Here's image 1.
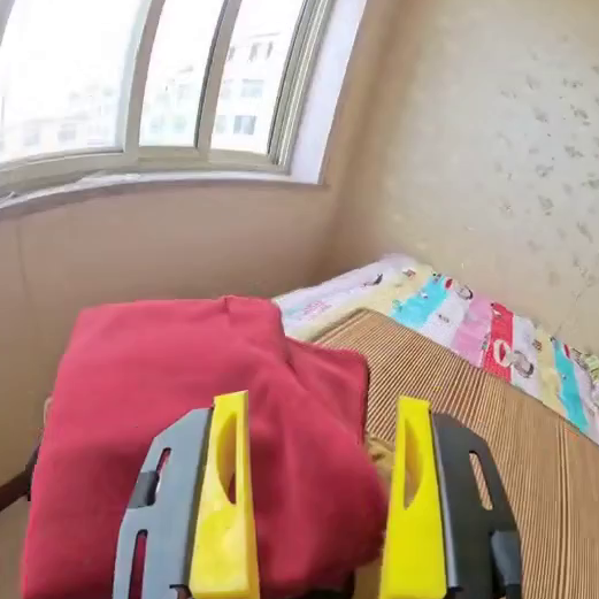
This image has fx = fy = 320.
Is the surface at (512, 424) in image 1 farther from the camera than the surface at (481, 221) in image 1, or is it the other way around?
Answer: The surface at (481, 221) in image 1
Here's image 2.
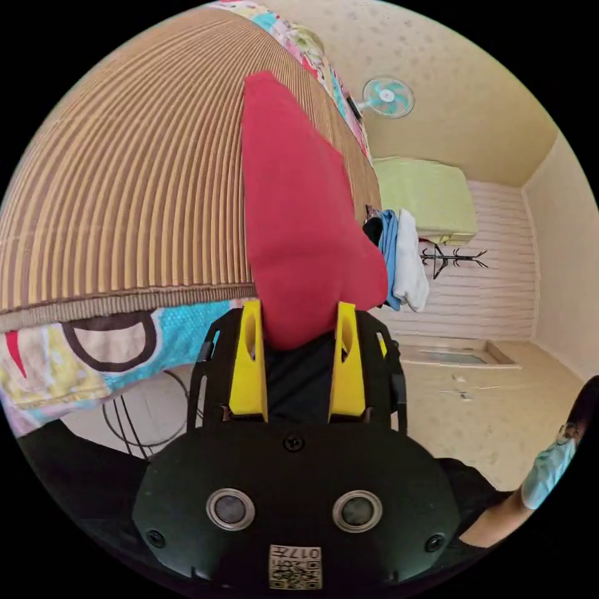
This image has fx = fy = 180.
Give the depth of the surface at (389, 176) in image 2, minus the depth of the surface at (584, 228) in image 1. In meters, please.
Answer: 0.44 m
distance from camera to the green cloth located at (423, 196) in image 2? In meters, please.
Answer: Around 1.55 m
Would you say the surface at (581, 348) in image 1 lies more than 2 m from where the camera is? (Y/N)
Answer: N
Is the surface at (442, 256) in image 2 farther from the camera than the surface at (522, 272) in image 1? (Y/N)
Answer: Y
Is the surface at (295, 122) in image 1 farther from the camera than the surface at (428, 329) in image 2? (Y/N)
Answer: N
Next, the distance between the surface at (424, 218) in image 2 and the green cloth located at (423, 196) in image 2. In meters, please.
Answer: Around 0.29 m
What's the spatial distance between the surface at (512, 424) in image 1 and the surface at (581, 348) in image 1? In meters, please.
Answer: Around 1.11 m
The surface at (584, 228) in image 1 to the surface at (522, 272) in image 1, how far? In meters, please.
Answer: Around 0.41 m
